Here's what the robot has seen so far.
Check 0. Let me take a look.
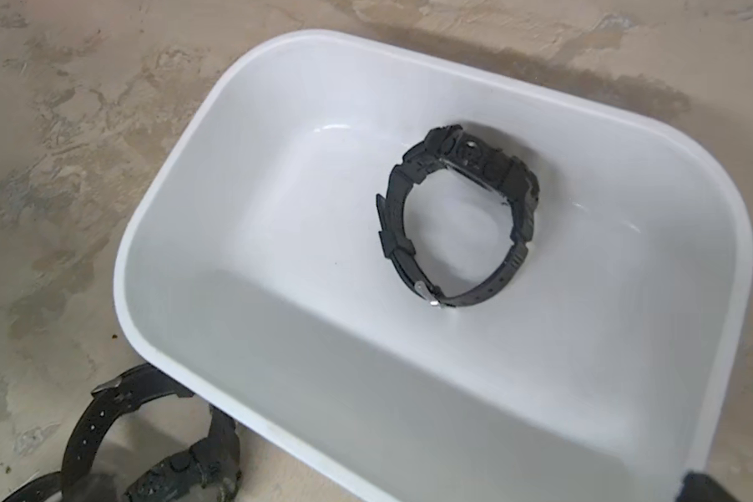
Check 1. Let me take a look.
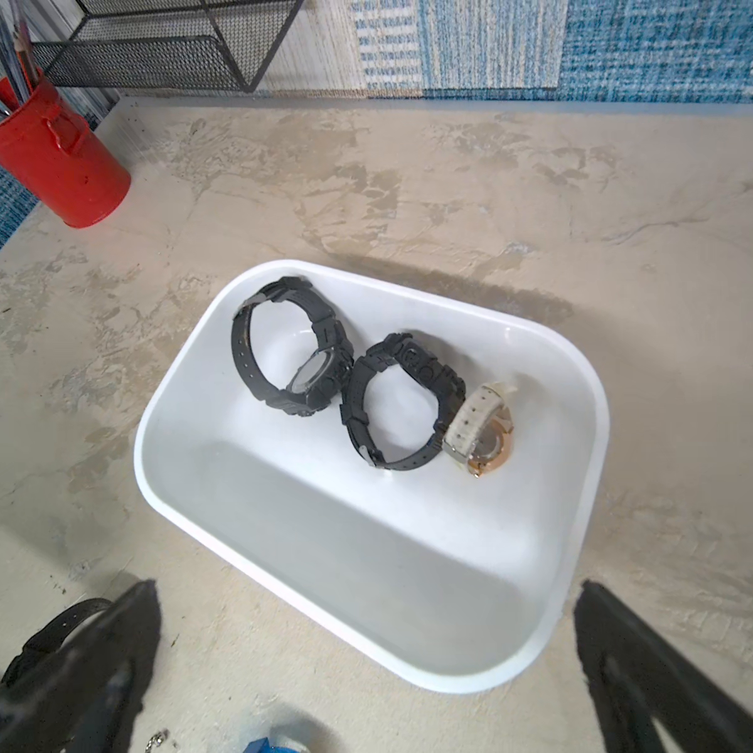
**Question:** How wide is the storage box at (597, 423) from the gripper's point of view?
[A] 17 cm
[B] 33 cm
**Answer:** [A]

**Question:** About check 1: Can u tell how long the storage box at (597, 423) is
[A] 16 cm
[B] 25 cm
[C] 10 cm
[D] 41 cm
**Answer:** [B]

